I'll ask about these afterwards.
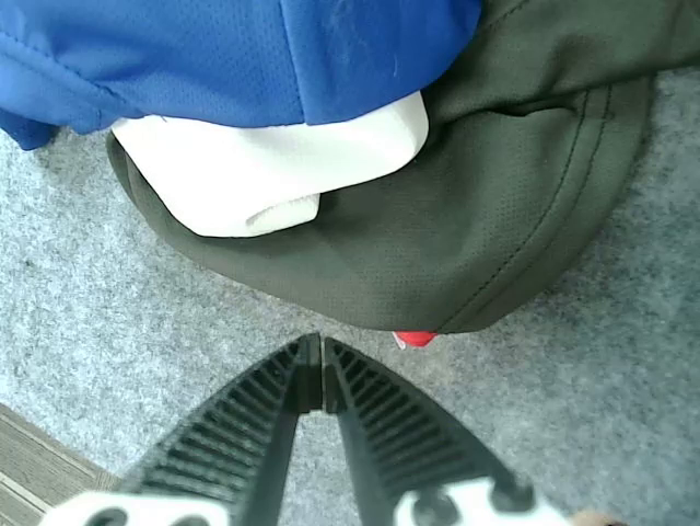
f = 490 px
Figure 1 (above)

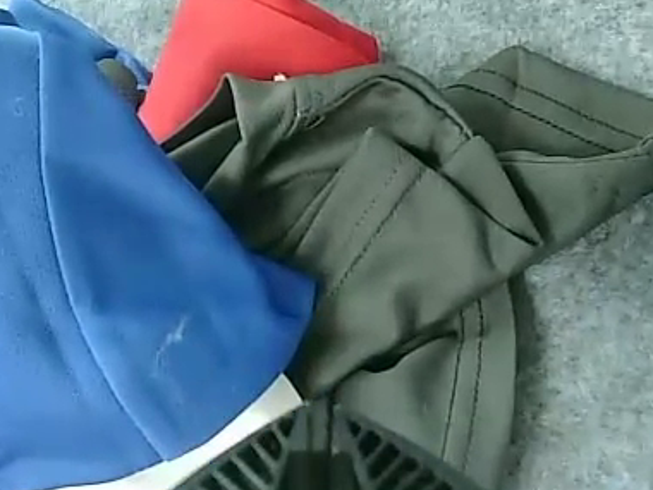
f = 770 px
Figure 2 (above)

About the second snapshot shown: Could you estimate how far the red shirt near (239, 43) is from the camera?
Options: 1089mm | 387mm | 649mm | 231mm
231mm
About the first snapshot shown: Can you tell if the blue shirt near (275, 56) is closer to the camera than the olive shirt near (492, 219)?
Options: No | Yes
Yes
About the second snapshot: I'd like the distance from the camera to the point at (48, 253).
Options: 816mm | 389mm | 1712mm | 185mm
185mm
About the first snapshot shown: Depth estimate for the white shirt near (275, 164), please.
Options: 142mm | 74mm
142mm
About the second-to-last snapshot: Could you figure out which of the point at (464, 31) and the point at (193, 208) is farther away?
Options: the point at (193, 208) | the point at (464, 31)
the point at (193, 208)
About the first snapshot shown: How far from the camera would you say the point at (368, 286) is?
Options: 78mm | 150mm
150mm
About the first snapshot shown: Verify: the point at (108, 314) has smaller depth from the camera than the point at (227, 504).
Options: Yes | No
No
